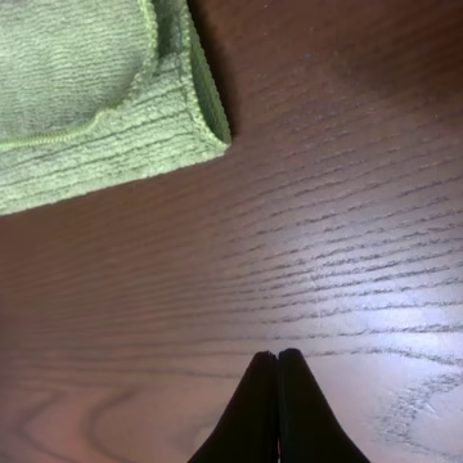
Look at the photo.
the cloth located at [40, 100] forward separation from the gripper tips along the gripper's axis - 0.116 m.
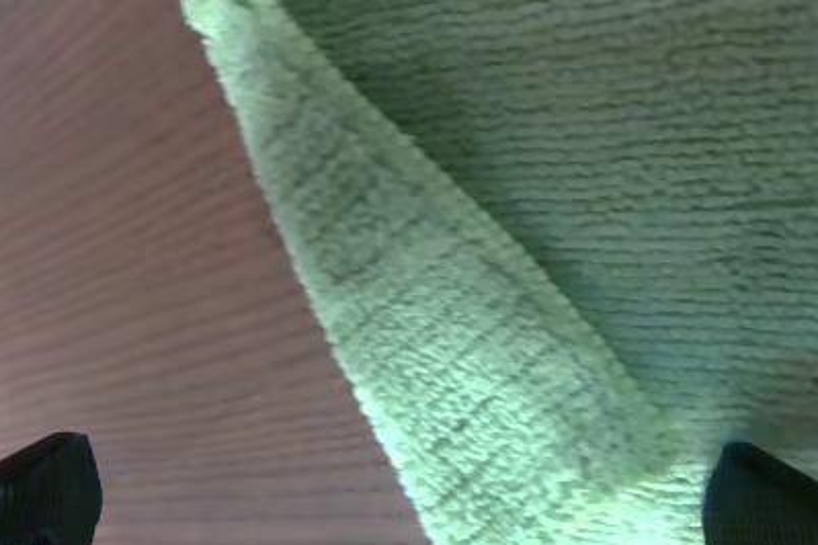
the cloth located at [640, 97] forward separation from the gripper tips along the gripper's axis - 0.021 m.
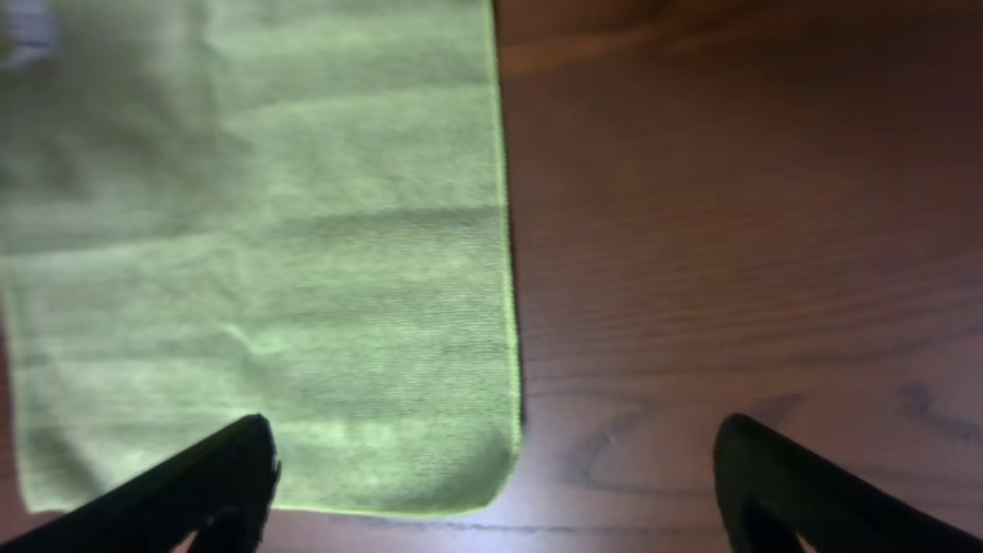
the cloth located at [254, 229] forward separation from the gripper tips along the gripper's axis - 0.190 m.
